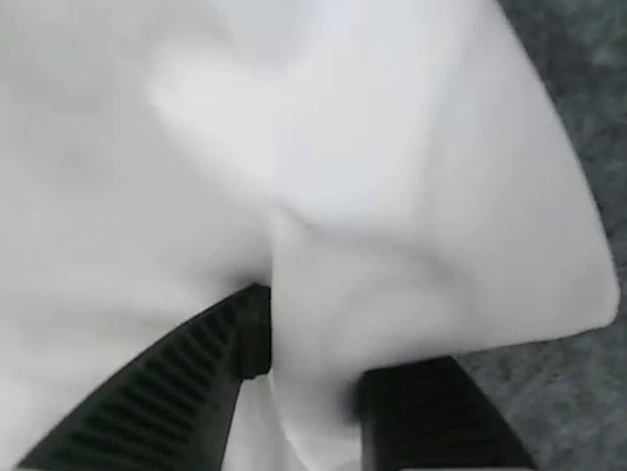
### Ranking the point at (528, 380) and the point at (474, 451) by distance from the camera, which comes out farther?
The point at (528, 380), it's more distant.

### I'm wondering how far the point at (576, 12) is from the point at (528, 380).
That's roughly 3.1 inches.

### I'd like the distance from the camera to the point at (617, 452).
Its depth is about 5.7 inches.

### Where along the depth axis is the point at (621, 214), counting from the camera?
It's 4.4 inches away.

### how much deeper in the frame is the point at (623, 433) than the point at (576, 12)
1.9 inches behind.

